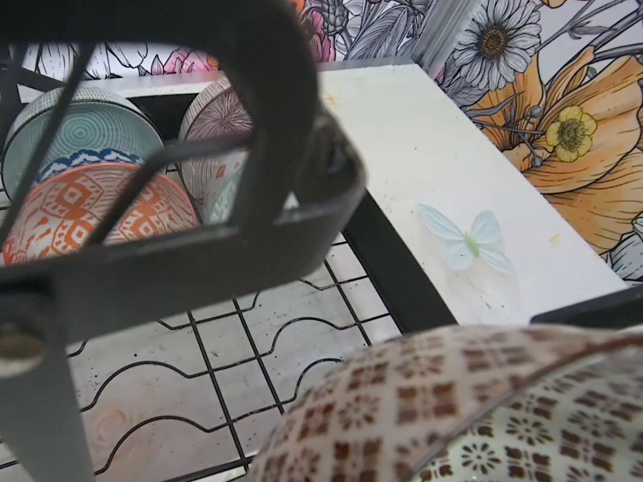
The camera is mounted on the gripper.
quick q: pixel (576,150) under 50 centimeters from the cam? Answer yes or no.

no

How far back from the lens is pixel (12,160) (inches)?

approximately 9.3 inches

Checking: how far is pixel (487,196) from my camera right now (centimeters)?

approximately 55.7 centimeters

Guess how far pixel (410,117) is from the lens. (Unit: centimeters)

approximately 60.5 centimeters

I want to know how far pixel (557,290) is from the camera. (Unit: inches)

approximately 19.7 inches

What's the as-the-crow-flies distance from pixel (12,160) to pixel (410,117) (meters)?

approximately 0.490 meters

